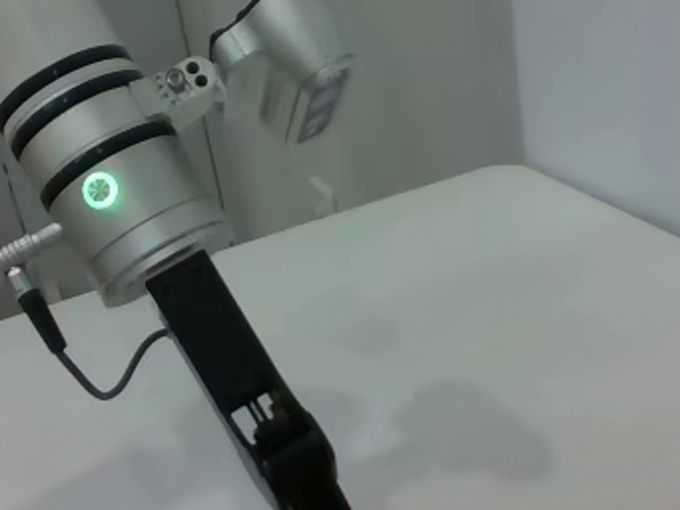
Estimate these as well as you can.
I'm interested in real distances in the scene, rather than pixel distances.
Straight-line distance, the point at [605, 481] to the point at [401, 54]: 84.0 centimeters.
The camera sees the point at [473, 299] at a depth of 73.6 centimeters.
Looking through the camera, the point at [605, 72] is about 79.3 centimeters away.
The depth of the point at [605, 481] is 56.1 centimeters.
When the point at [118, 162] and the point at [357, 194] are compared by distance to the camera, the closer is the point at [118, 162].
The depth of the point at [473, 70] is 119.8 centimeters.
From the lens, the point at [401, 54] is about 133.3 centimeters away.
